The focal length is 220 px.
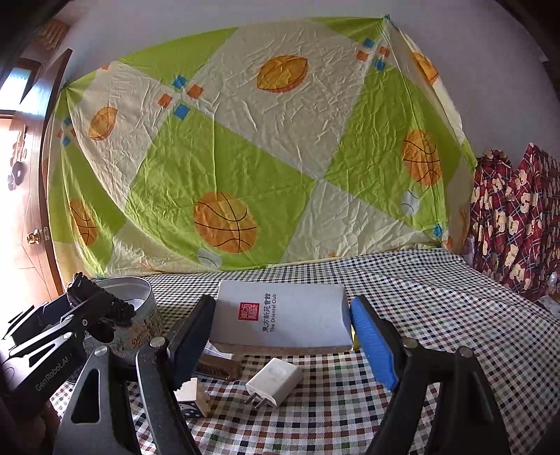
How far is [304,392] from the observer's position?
175 millimetres

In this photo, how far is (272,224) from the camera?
0.52 metres

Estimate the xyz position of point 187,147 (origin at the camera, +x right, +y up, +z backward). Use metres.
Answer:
(-0.233, 0.231, -0.458)

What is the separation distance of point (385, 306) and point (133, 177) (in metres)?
0.66

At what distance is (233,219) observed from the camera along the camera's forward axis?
509 mm

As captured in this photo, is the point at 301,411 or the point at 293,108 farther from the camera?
the point at 293,108

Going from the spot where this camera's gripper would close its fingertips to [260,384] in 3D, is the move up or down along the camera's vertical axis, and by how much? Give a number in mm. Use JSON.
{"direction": "down", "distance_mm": 100}

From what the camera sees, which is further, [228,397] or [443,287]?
[443,287]

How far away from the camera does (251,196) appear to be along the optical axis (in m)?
0.50

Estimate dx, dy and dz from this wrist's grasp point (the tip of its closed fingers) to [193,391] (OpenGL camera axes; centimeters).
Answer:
(-8.1, -10.0, -1.8)

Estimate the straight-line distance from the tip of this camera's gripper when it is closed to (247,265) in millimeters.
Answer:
435

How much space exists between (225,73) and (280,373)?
2.065 ft

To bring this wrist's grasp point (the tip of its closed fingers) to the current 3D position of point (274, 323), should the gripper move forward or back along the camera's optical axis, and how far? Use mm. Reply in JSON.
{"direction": "back", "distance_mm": 23}

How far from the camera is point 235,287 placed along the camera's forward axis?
0.401 ft

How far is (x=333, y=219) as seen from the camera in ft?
1.70

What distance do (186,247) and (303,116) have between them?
451 mm

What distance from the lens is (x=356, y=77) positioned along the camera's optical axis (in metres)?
0.43

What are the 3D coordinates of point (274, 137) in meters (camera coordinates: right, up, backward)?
(-0.019, 0.243, -0.465)

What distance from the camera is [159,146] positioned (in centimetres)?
45.1

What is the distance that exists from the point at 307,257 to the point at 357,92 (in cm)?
46.6

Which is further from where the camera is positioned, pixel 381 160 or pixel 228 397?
pixel 381 160

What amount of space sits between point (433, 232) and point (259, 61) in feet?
2.17

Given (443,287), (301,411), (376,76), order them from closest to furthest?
1. (301,411)
2. (443,287)
3. (376,76)

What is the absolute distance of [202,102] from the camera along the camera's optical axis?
17.07 inches

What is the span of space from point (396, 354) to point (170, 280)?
57.2cm

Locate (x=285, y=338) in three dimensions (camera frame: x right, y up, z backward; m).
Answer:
(0.001, -0.049, -0.100)

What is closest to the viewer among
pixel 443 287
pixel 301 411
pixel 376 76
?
pixel 301 411
